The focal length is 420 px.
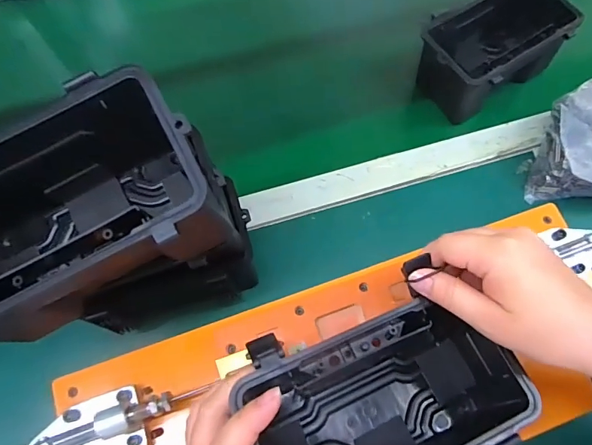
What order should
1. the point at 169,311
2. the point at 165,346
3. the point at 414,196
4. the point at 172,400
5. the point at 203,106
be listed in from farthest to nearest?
1. the point at 203,106
2. the point at 414,196
3. the point at 169,311
4. the point at 165,346
5. the point at 172,400

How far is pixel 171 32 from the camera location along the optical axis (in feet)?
2.762

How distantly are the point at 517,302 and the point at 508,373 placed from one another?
5.9 cm

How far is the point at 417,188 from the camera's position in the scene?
487mm

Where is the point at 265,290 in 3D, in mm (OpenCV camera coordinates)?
(-31, 75, 460)

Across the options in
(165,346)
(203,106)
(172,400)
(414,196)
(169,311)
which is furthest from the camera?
(203,106)

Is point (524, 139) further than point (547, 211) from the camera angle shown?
Yes

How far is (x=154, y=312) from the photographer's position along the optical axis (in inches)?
16.30

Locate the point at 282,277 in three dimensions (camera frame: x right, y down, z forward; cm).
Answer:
(-1.3, 6.2, 46.6)

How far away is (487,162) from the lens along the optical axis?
1.611 feet

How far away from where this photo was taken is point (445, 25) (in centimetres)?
49.5

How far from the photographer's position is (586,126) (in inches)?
16.60

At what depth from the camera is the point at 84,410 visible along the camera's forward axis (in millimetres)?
333

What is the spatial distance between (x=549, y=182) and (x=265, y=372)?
388 mm

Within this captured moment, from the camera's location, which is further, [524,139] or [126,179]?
[524,139]

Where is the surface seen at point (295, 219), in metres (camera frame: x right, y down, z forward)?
(0.002, -0.002, 0.468)

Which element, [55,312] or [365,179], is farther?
[365,179]

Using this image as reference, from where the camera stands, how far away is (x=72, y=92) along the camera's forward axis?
0.261 metres

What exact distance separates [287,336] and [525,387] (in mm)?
173

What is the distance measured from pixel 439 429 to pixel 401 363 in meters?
0.056

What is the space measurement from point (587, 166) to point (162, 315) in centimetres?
44.0

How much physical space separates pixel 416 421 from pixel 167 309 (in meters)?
0.253

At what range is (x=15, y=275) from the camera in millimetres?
236
